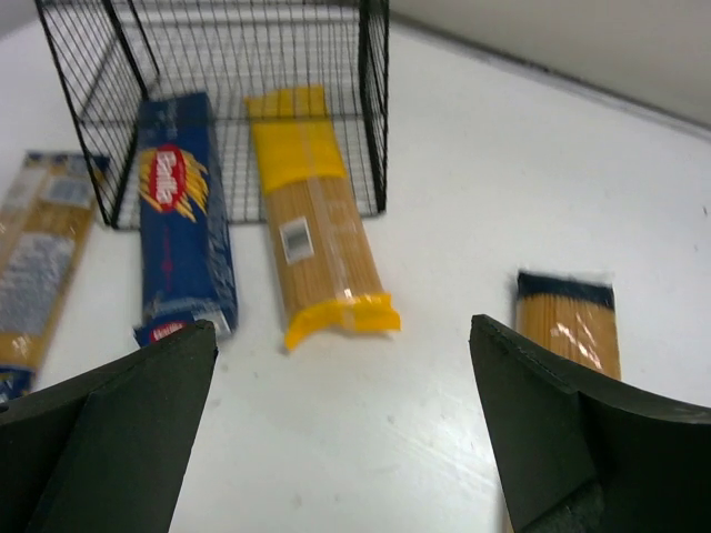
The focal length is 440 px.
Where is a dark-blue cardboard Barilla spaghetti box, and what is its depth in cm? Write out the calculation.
Position in the image: (189, 274)
Endpoints: (140, 219), (226, 219)
Size in pixels = 226 − 140 = 86 px
Real size ≈ 6.7 cm
Distance = focal length × real size / size in pixels = 440 × 6.7 / 86 = 34.3 cm
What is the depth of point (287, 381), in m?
0.326
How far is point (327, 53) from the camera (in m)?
0.557
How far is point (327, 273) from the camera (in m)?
0.335
